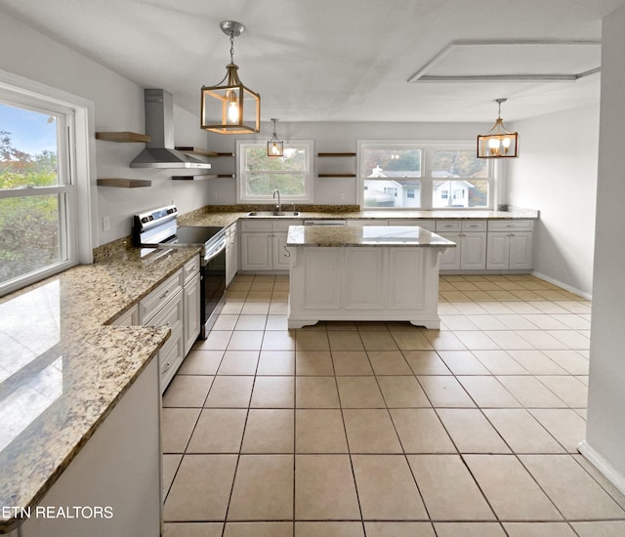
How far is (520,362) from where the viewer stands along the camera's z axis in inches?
142

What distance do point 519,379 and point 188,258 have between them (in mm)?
2484

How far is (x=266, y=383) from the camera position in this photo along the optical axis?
10.6 feet

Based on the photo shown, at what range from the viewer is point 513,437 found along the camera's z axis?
8.41 ft

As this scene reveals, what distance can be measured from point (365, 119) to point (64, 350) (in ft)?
19.3

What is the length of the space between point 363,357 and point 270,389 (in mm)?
884

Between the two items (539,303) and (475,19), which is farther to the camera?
(539,303)

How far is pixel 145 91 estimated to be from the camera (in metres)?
4.33

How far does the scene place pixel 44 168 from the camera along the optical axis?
9.45 feet

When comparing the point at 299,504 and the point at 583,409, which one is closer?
the point at 299,504

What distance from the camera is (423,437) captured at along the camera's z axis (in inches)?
101

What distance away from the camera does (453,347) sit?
3.94 metres

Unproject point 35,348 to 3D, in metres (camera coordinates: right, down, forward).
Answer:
(-0.99, 0.28, 1.72)

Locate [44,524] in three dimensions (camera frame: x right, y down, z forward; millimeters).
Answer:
(-570, 545, 1023)

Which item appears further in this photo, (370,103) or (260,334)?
(370,103)

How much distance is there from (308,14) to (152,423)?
2.04m

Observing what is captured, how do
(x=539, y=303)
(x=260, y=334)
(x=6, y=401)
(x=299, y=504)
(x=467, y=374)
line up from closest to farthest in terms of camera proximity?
(x=6, y=401) → (x=299, y=504) → (x=467, y=374) → (x=260, y=334) → (x=539, y=303)

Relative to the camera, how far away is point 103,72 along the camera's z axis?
11.3 ft

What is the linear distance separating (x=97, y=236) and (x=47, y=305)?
46.7 inches

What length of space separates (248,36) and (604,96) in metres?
1.90

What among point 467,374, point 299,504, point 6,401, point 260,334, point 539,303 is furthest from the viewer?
point 539,303

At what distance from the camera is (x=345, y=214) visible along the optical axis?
705 cm

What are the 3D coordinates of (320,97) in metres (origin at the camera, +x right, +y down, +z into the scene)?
(0.08, -1.75, 4.92)
